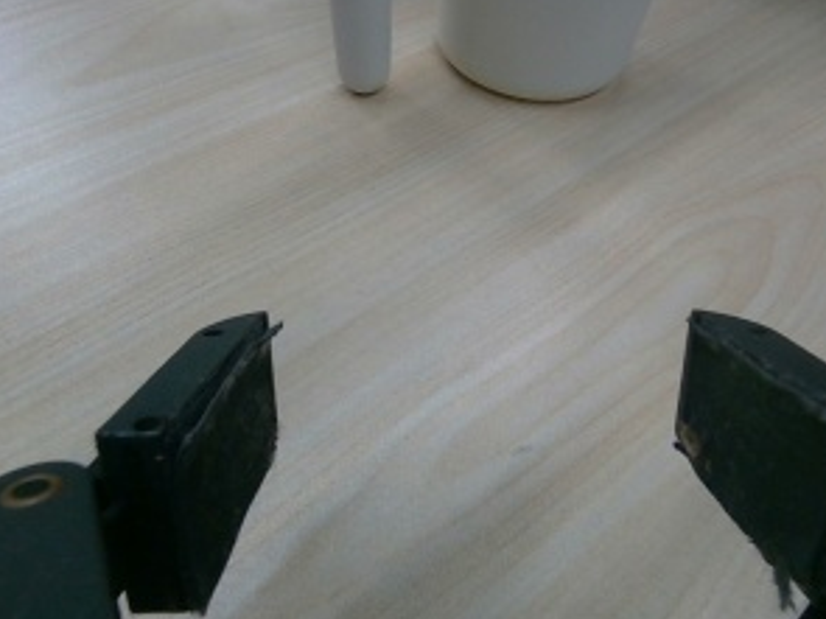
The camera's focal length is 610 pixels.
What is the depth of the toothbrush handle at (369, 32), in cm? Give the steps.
Physical span ≈ 1.7 cm
Endpoints: (334, 32), (390, 32)
Apparent span = 390 − 334 = 56 px
Depth = focal length × physical span ÷ apparent span = 610 × 1.7 ÷ 56 = 18.5 cm
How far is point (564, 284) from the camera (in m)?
0.16
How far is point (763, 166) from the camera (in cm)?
19.8
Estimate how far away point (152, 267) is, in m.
0.16
